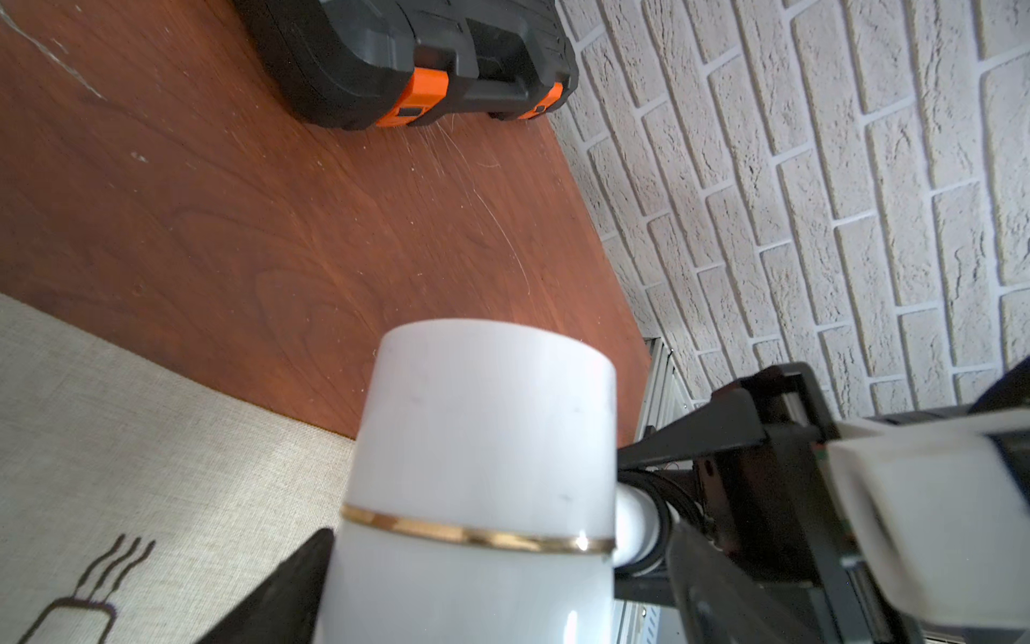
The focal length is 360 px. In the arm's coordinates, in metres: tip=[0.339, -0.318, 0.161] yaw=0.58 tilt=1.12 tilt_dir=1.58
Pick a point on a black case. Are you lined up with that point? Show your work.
Black case: pixel (341, 52)
Spot straight below the gripper: (508, 534)
Gap right in the picture ≈ -0.047 m
Gap up in the picture ≈ 0.210 m
Picture right, in the arm's axes = (cos(yaw), sin(yaw)) = (cos(0.58), sin(0.58)) = (0.836, 0.548)
Picture up, in the arm's axes = (-sin(yaw), cos(yaw)) = (-0.548, 0.836)
Move = gap right × picture right + gap up × picture up = -0.047 × (0.836, 0.548) + 0.210 × (-0.548, 0.836) = (-0.154, 0.150) m
New position = tip + move = (0.339, -0.318) + (-0.154, 0.150) = (0.185, -0.168) m
Length of the move = √((-0.154)² + 0.150²) = 0.215 m
Lined up (within 0.02 m)? 0.215 ≥ 0.02, so no
